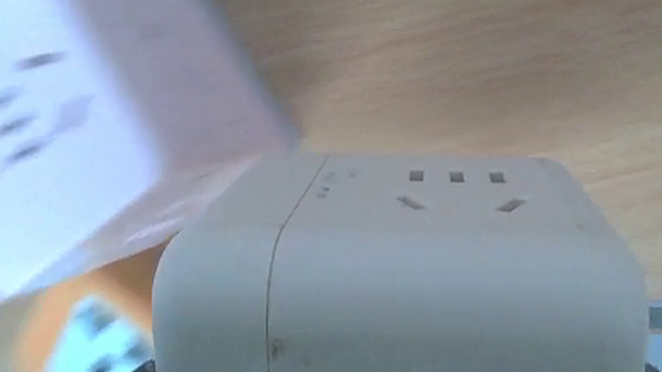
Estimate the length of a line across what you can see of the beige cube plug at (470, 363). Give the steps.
Real size ≈ 5.4 cm
Edges: (156, 363), (644, 363)
Size in pixels = 644 − 156 = 488 px
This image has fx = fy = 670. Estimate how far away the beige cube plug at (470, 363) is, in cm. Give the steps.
Depth = focal length × real size ÷ size in pixels = 670 × 5.4 ÷ 488 = 7.4 cm
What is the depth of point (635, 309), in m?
0.071
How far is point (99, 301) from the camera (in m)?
0.213
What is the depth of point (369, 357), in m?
0.072
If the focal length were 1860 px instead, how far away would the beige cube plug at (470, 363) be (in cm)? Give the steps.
Depth = focal length × real size ÷ size in pixels = 1860 × 5.4 ÷ 488 = 20.6 cm
